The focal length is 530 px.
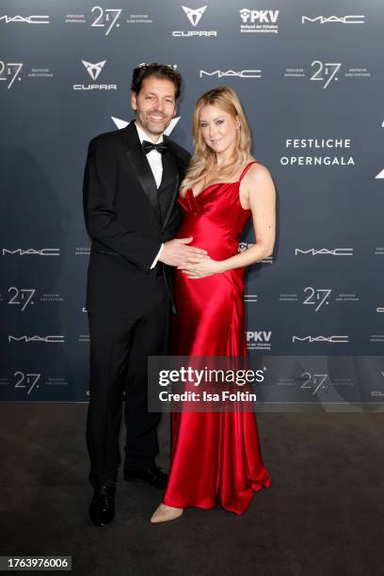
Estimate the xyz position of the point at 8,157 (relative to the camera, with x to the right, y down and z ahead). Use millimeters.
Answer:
(-1170, -833, 3365)

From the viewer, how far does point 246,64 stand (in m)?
3.25

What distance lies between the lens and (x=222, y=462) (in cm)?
242

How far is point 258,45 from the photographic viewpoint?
3238 millimetres

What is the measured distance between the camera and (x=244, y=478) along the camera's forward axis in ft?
8.16

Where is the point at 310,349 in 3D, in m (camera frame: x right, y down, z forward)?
(0.81, 0.42, 3.61)

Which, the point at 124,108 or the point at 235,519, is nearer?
the point at 235,519

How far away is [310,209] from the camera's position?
344cm

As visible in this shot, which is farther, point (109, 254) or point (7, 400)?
point (7, 400)

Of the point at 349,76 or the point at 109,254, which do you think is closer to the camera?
the point at 109,254

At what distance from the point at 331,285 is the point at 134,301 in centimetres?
167

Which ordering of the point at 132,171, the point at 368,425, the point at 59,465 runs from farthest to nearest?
the point at 368,425
the point at 59,465
the point at 132,171

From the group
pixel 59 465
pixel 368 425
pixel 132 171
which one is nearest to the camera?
pixel 132 171

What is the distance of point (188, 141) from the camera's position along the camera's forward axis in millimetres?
3348

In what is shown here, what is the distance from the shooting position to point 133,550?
2150 millimetres

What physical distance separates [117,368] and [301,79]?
7.00 ft

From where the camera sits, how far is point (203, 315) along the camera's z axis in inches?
92.4

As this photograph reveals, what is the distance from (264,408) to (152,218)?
6.08 feet

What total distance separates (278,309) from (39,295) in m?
1.62

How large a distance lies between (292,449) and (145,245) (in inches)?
61.7

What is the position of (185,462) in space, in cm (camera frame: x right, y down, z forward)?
(-3, 78, 237)

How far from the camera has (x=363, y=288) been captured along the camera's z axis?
11.6 ft

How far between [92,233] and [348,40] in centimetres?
213
